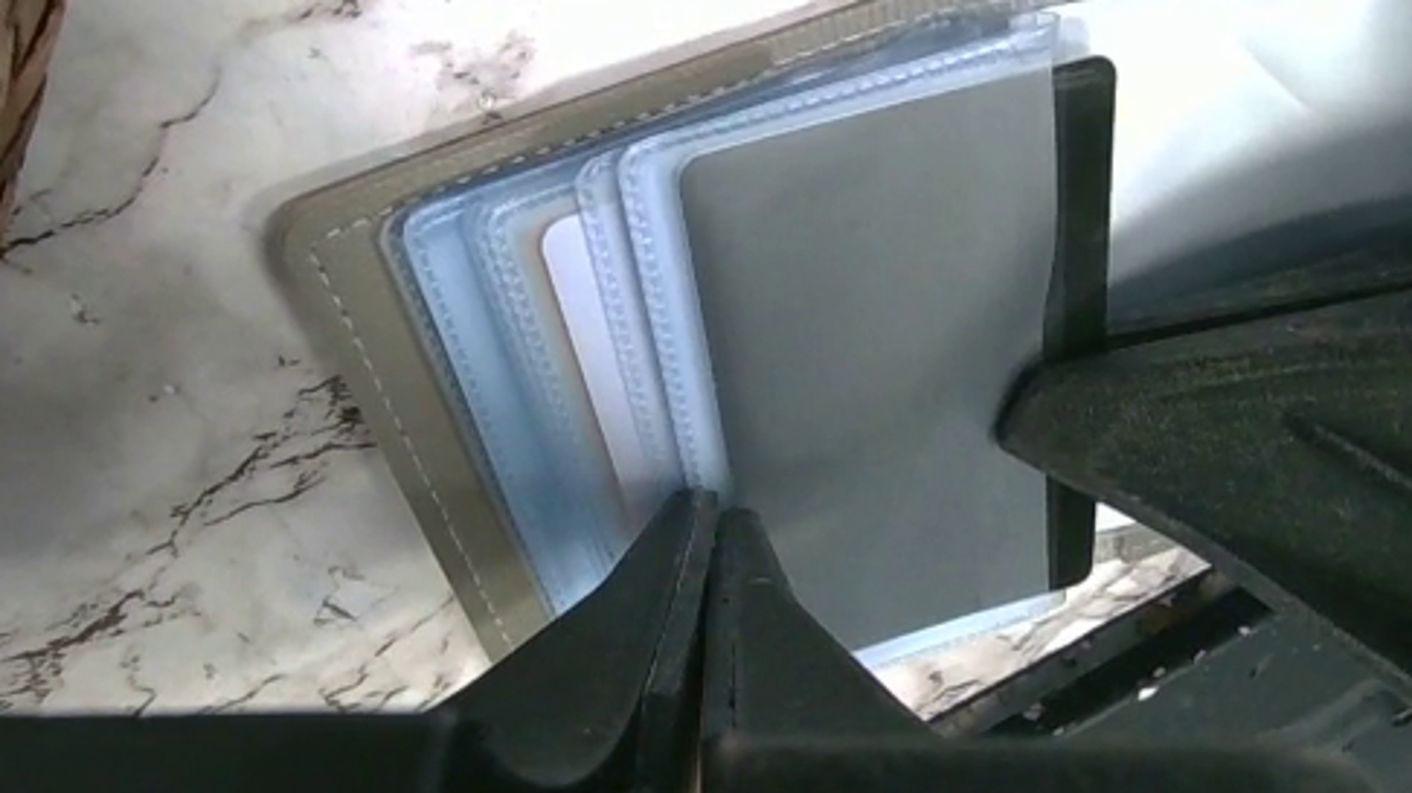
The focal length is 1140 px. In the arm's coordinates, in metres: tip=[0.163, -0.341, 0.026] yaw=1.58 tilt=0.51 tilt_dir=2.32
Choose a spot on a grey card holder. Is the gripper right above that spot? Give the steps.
Grey card holder: at (344, 283)
Where the gripper would land: (667, 471)
Gap right in the picture ≈ -0.038 m
Gap up in the picture ≈ 0.037 m
Picture right, in the arm's axes = (cos(yaw), sin(yaw)) = (cos(1.58), sin(1.58)) = (-0.009, 1.000)
Picture up, in the arm's axes = (-sin(yaw), cos(yaw)) = (-1.000, -0.009)
Move = gap right × picture right + gap up × picture up = -0.038 × (-0.009, 1.000) + 0.037 × (-1.000, -0.009) = (-0.037, -0.038) m
Goal = tip + move = (0.163, -0.341) + (-0.037, -0.038) = (0.126, -0.379) m
Distance to move = √((-0.037)² + (-0.038)²) = 0.053 m
Lined up (within 0.02 m)? 0.053 ≥ 0.02, so no
